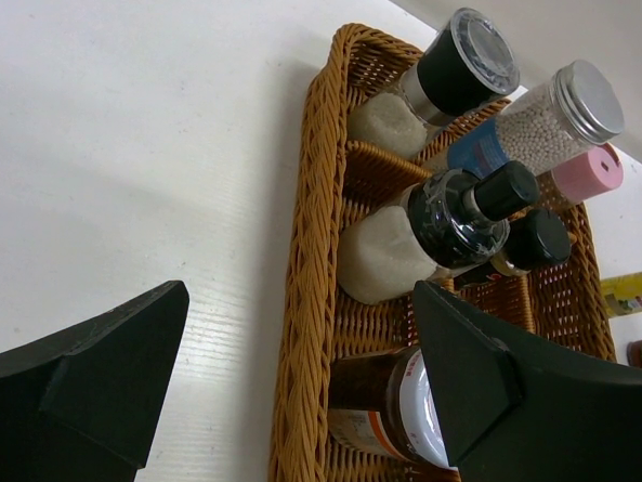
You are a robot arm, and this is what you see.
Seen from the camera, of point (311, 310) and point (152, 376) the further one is point (311, 310).
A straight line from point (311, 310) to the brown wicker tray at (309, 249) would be 43 millimetres long.
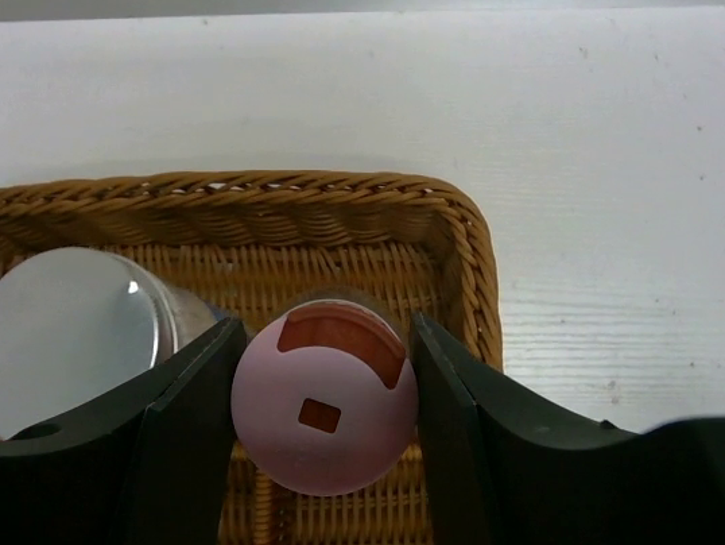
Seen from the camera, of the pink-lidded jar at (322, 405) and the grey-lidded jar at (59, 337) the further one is the grey-lidded jar.
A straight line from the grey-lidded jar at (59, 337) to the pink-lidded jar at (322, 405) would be 82 millimetres long.
